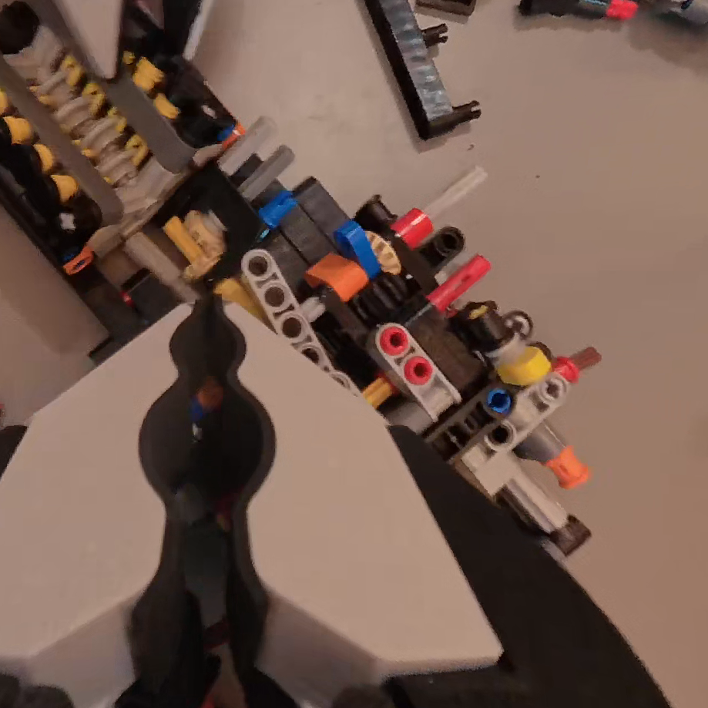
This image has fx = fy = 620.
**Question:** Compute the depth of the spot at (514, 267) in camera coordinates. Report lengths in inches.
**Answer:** Roughly 7.4 inches.

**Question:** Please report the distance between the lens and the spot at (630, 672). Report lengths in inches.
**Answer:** About 2.8 inches from the camera.

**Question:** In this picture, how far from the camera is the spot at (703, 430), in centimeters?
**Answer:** The camera is 19.7 centimeters from the spot at (703, 430).

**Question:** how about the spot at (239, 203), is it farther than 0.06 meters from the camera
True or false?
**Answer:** True

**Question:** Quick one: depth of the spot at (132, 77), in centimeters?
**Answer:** It's roughly 13.3 centimeters from the lens.

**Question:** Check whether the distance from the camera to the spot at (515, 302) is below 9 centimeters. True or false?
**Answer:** False

